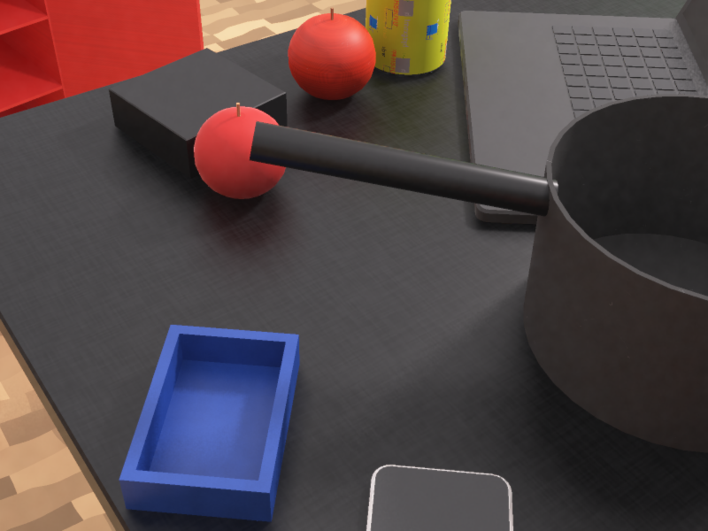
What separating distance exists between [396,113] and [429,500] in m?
0.390

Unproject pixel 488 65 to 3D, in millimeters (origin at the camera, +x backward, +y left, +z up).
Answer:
(-829, -119, 177)

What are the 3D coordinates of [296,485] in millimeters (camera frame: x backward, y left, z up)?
(-507, 31, -119)

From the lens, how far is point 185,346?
1.845ft

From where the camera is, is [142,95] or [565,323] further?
[142,95]

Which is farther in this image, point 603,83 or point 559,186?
point 603,83

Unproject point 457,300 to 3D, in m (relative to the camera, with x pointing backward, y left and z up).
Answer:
(-0.619, -0.068, -0.023)

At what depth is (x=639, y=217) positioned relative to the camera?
66.0cm

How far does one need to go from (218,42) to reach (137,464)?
5.747ft

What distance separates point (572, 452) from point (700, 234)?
220 mm

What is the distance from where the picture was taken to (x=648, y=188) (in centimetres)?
64.4

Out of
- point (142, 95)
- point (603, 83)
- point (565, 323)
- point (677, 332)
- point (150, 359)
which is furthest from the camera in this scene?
point (603, 83)

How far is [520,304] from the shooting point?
0.617 m

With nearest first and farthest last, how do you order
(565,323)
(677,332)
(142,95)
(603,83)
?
(677,332), (565,323), (142,95), (603,83)

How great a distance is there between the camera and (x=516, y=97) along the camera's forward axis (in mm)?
790

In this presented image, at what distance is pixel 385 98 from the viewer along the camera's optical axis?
807mm

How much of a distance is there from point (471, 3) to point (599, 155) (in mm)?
390

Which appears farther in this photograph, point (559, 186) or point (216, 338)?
point (559, 186)

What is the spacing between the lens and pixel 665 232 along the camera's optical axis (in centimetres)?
66.7

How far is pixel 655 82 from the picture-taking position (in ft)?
2.662

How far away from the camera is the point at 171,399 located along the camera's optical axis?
547mm

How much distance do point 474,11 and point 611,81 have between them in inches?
6.60

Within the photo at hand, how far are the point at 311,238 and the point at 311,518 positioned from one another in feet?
0.753
